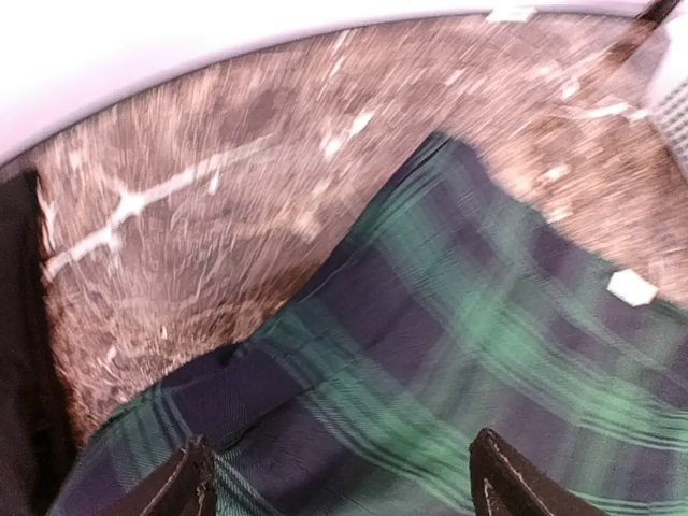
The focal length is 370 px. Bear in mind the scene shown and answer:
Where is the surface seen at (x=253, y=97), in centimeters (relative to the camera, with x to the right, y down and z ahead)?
(-5.8, -11.5, 24.0)

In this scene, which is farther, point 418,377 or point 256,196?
point 256,196

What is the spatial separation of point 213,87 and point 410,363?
0.228 meters

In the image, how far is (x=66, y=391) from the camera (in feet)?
0.582

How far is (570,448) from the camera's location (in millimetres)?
176

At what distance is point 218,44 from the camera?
0.832ft

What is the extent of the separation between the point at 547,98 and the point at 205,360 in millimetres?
337

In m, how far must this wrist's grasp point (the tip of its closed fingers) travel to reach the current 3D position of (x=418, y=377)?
0.099

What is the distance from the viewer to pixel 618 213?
246mm

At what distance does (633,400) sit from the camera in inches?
7.45

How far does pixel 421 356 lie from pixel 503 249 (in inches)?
3.46

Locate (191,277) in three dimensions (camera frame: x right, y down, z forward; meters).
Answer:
(-0.083, 0.011, 0.204)

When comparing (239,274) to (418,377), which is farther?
(239,274)

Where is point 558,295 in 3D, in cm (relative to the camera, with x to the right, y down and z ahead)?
(14.8, 2.4, 21.3)

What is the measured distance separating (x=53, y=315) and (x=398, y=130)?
264mm

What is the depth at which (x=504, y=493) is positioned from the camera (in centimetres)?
6.8

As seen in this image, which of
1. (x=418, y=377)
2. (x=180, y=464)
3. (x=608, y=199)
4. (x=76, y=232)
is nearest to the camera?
(x=180, y=464)

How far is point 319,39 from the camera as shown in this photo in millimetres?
261

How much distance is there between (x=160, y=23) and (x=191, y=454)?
0.891 feet

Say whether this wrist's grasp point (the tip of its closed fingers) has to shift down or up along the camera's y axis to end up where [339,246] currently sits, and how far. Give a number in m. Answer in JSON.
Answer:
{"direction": "up", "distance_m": 0.061}

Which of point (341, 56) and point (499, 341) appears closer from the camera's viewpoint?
point (499, 341)

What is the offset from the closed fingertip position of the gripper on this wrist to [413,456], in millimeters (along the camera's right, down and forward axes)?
(38, 46, 74)

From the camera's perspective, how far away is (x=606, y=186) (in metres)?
0.252

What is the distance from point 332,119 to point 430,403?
0.188 metres

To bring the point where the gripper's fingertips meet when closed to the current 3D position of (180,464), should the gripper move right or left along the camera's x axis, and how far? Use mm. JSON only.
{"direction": "left", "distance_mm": 39}

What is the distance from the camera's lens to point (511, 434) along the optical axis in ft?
0.576

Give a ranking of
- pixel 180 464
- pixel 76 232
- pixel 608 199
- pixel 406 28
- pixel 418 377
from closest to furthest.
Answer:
1. pixel 180 464
2. pixel 418 377
3. pixel 76 232
4. pixel 608 199
5. pixel 406 28
